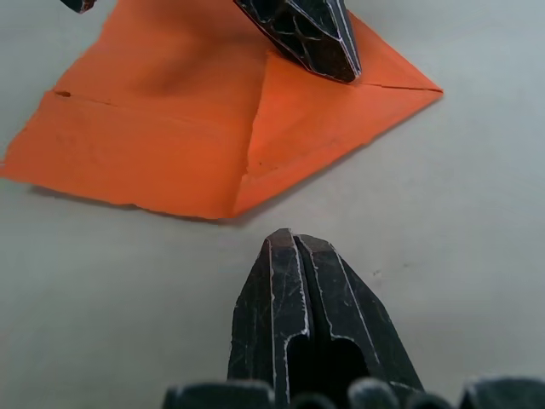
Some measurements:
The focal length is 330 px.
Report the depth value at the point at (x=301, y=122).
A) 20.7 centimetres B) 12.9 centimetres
B)
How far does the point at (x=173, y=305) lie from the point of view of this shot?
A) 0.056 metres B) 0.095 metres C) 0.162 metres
B)
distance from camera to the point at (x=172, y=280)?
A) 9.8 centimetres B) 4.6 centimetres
A)
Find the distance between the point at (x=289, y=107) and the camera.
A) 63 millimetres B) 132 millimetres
B)
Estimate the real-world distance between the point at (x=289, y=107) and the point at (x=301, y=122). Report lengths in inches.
0.3 inches.
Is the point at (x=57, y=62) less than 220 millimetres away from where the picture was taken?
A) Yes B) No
A)
